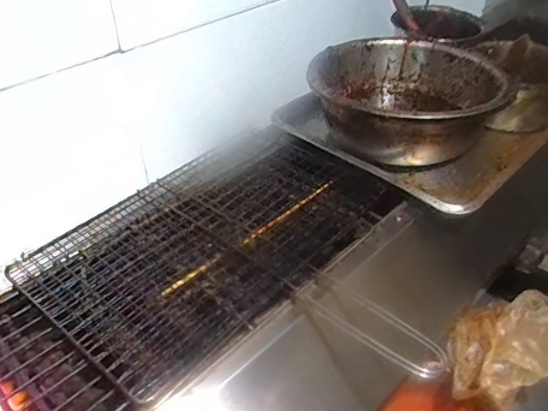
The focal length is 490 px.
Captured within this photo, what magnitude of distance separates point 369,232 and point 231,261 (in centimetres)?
17.5

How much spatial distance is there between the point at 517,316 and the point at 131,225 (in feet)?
1.603

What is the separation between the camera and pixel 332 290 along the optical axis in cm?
50.8

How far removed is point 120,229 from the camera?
1.872 ft

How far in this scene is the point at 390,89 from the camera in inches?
31.86

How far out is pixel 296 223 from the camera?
1.895 feet

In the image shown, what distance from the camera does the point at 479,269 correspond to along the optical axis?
0.716m

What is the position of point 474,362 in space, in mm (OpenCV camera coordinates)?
(253, 198, 613)

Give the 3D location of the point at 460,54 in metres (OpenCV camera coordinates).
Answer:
(0.274, -0.223, 0.716)

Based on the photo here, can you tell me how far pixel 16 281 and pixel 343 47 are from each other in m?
0.550

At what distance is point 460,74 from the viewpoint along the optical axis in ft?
2.420

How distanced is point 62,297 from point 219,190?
22.6 centimetres

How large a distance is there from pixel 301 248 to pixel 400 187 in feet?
0.544

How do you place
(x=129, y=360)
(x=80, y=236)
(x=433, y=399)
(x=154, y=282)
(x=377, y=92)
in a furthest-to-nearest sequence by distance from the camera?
(x=377, y=92)
(x=433, y=399)
(x=80, y=236)
(x=154, y=282)
(x=129, y=360)

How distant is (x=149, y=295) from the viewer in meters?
0.489

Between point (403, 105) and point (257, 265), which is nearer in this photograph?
point (257, 265)

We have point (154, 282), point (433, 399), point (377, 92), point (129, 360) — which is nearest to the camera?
point (129, 360)

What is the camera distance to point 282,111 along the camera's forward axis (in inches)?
30.19

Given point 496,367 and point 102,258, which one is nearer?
point 102,258

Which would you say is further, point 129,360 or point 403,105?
point 403,105

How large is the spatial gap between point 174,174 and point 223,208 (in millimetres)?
106

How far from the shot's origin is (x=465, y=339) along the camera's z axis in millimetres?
636

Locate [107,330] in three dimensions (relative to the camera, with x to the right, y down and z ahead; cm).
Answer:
(-15.8, 11.8, 46.0)
